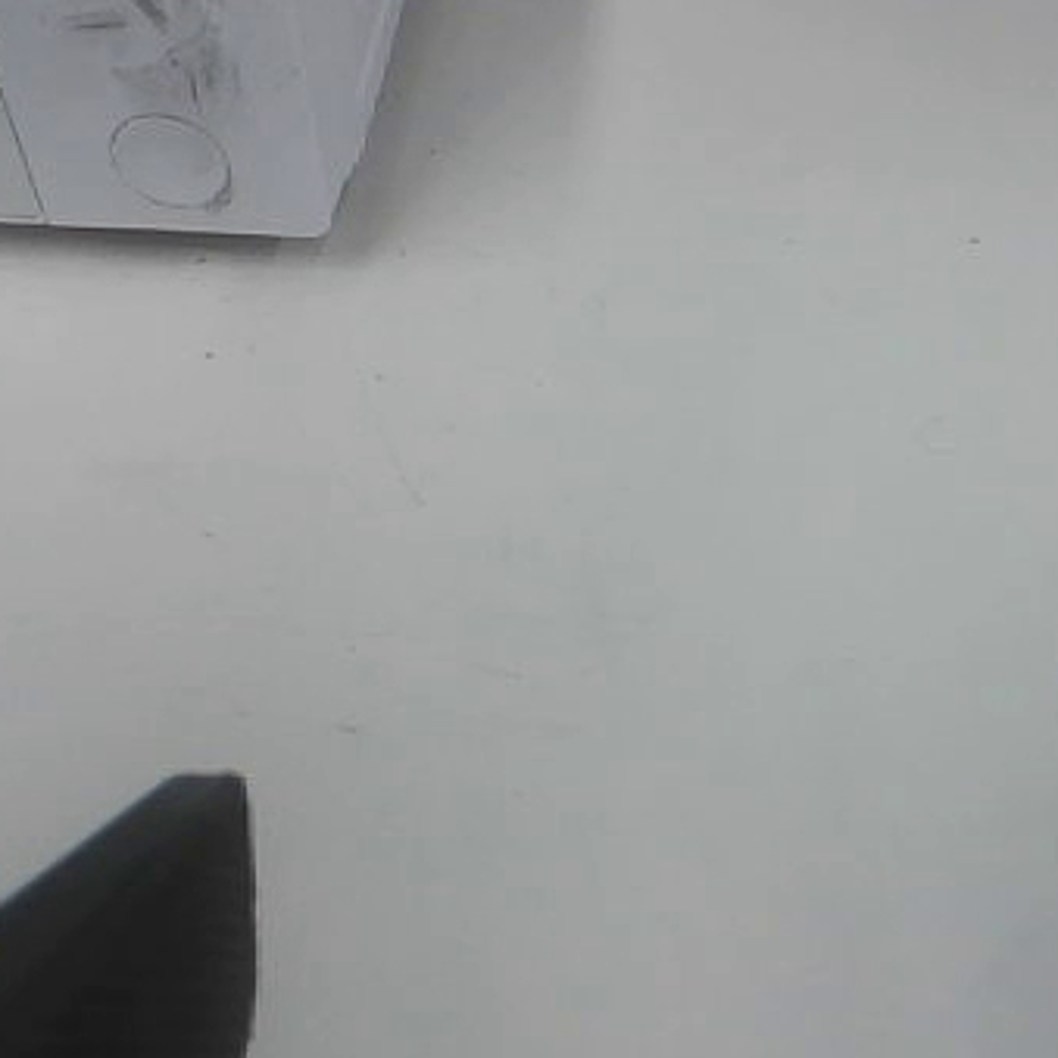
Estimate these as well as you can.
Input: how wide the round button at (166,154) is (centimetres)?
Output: 3.6
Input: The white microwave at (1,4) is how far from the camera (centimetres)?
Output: 45.7
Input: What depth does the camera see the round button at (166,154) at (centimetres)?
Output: 49.6
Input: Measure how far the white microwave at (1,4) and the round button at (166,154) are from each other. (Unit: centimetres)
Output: 6.3
